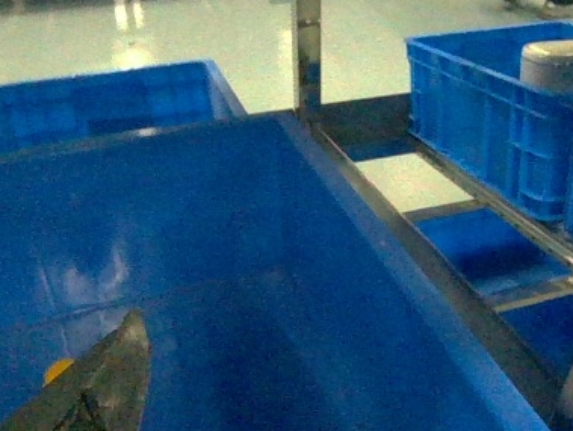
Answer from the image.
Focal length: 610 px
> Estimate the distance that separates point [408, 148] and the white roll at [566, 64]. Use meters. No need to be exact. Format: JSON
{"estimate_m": 0.30}
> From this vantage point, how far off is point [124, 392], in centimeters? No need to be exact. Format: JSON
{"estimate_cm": 9}
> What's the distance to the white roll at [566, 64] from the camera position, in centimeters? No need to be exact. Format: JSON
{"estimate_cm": 88}
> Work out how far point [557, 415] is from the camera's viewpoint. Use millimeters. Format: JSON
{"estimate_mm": 384}
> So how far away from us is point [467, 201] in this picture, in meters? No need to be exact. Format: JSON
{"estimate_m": 0.92}
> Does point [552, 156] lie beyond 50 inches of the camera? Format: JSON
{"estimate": false}
